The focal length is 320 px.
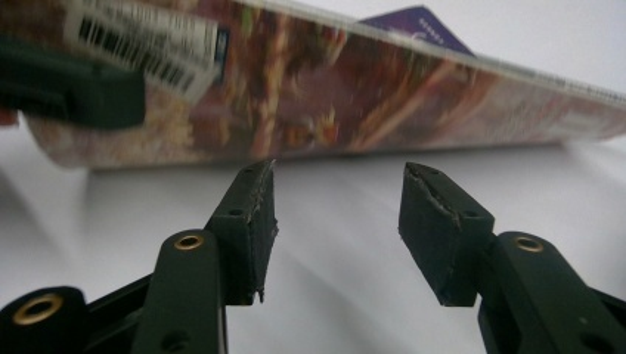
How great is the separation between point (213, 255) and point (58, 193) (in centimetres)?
16.0

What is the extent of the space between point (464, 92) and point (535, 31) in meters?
0.20

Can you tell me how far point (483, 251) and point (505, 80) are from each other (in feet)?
0.31

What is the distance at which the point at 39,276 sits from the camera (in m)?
0.14

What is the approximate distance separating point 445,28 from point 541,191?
153 millimetres

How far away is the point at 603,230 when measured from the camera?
0.496 feet

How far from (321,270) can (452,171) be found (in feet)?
0.30

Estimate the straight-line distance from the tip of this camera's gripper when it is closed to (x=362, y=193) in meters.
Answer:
0.05

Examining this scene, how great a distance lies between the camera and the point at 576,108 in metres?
0.15

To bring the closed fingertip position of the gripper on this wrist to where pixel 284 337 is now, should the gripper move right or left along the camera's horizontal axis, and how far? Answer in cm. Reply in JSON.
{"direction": "left", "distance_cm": 2.0}

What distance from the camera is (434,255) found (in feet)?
0.27

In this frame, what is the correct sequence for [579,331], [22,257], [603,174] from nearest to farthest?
[579,331] → [22,257] → [603,174]

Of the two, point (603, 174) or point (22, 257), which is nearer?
point (22, 257)

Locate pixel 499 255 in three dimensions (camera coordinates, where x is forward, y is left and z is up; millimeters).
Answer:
(66, -39, -16)

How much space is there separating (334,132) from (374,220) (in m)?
0.05

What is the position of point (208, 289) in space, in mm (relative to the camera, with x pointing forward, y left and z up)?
(55, 18, -20)

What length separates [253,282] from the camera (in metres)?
0.07

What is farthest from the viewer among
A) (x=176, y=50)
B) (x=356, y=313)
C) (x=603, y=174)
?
(x=603, y=174)

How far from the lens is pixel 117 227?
6.13 inches

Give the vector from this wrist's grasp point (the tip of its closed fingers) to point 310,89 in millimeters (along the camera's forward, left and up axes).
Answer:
(19, 10, 42)

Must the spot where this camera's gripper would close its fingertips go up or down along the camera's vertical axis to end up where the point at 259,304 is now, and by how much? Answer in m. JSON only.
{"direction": "down", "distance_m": 0.045}

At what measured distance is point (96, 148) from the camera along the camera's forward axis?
5.78 inches

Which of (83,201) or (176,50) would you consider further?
(83,201)

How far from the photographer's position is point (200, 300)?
0.05 m

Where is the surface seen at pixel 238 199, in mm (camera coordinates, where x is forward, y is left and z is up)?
(79, 18, -6)

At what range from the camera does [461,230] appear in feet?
0.23
